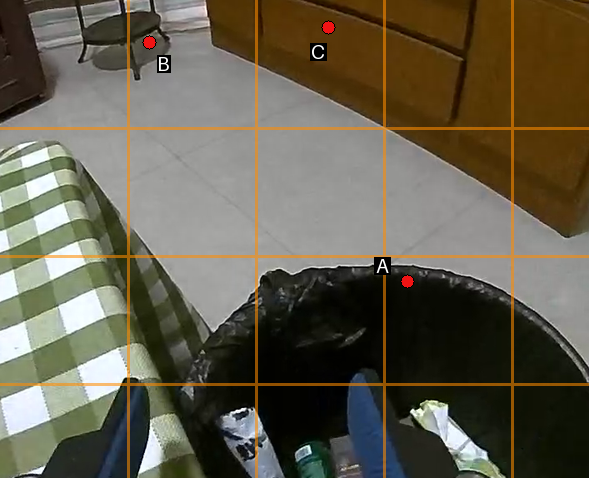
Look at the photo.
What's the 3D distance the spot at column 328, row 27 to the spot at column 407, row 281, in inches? Just about 45.5 inches.
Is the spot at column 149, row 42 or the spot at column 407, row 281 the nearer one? The spot at column 407, row 281 is closest.
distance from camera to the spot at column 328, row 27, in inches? Depth: 50.4 inches.
